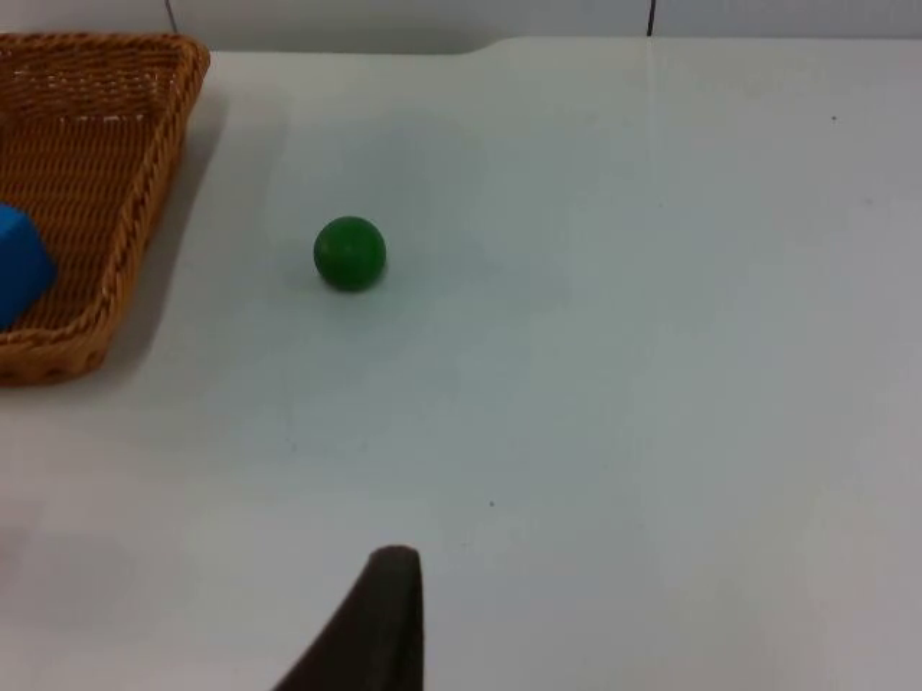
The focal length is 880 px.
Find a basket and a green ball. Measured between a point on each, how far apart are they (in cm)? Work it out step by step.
Basket: at (94, 107), depth: about 64.8 cm
Green ball: at (350, 252), depth: about 52.5 cm
Gap in the image plane: about 23.6 cm
Depth gap = 64.8 - 52.5 = 12.3 cm
Straight-line distance = sqrt(gap in the image plane^2 + depth gap^2) = sqrt(23.6^2 + 12.3^2) = 26.6 cm
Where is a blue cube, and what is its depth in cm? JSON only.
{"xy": [26, 267], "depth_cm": 51.2}
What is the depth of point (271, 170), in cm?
63.1
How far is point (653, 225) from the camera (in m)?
0.578
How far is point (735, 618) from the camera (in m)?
0.403
